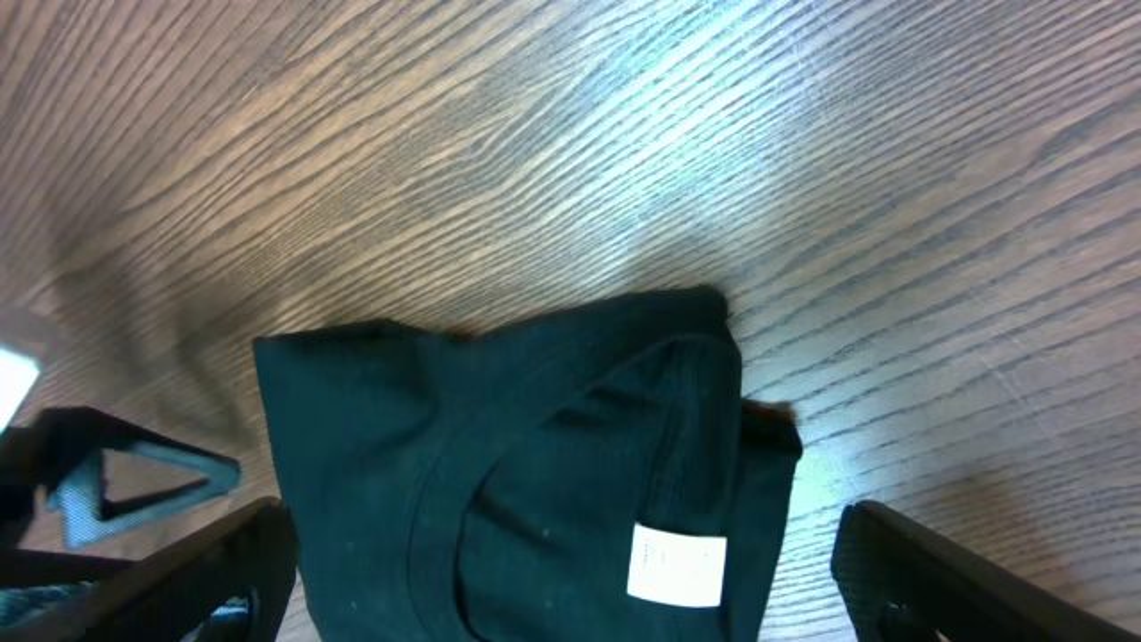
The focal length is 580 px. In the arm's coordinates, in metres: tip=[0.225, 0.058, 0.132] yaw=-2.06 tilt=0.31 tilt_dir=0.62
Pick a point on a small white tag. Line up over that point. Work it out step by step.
Small white tag: pixel (674, 560)
Spot straight below the gripper: (666, 314)
Error right in the picture ~ 0.011 m
Error up in the picture ~ -0.086 m
Picture right, in the arm's axes = (cos(yaw), sin(yaw)) = (cos(-2.06), sin(-2.06)) = (-0.470, -0.883)
Picture up, in the arm's axes = (-sin(yaw), cos(yaw)) = (0.883, -0.470)
Move = error right * picture right + error up * picture up = 0.011 * (-0.470, -0.883) + (-0.086) * (0.883, -0.470) = (-0.081, 0.031) m
Goal = tip + move = (0.225, 0.058) + (-0.081, 0.031) = (0.144, 0.089) m
Distance to move = sqrt((-0.081)**2 + 0.031**2) = 0.087 m
Lined up to begin with (within 0.02 m)? 0.087 >= 0.02, so no
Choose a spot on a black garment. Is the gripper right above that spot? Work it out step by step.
Black garment: pixel (482, 453)
Spot straight below the gripper: (666, 314)
Error right in the picture ~ -0.074 m
Error up in the picture ~ -0.065 m
Picture right, in the arm's axes = (cos(yaw), sin(yaw)) = (cos(-2.06), sin(-2.06)) = (-0.470, -0.883)
Picture up, in the arm's axes = (-sin(yaw), cos(yaw)) = (0.883, -0.470)
Move = error right * picture right + error up * picture up = -0.074 * (-0.470, -0.883) + (-0.065) * (0.883, -0.470) = (-0.023, 0.096) m
Goal = tip + move = (0.225, 0.058) + (-0.023, 0.096) = (0.202, 0.154) m
Distance to move = sqrt((-0.023)**2 + 0.096**2) = 0.099 m
Lined up (within 0.02 m)? 0.099 >= 0.02, so no
